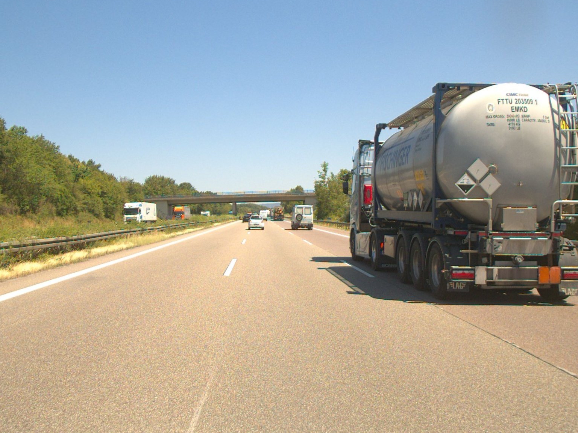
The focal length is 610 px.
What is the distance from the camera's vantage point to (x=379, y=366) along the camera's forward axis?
6.40 meters

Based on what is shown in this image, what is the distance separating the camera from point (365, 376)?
19.9 feet

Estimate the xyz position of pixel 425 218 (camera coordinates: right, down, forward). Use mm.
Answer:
(2818, 33, 12683)

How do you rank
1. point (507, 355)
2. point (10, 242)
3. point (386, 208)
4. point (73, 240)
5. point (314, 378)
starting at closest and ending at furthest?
1. point (314, 378)
2. point (507, 355)
3. point (386, 208)
4. point (10, 242)
5. point (73, 240)

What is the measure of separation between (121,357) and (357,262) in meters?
14.3

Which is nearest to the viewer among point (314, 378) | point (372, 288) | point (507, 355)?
point (314, 378)

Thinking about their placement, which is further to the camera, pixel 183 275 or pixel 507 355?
pixel 183 275

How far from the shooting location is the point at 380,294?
1225cm

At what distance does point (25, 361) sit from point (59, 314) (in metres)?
3.22

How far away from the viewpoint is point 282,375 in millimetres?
6006

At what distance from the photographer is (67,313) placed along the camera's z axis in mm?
9587

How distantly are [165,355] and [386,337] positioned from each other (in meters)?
2.87

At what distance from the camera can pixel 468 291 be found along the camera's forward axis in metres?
10.1

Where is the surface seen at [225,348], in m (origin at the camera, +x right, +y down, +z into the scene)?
(-0.75, 1.48, 7.12)

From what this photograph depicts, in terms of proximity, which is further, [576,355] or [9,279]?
[9,279]

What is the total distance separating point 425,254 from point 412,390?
24.1 ft

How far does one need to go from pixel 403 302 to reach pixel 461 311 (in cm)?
117

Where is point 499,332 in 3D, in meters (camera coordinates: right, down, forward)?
(2.84, 1.50, 8.29)

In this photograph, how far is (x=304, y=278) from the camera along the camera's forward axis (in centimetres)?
1513

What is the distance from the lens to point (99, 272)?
16.7 m

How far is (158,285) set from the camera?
13488 mm

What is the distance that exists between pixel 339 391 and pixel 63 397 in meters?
2.39

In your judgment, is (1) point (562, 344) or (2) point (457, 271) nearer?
(1) point (562, 344)
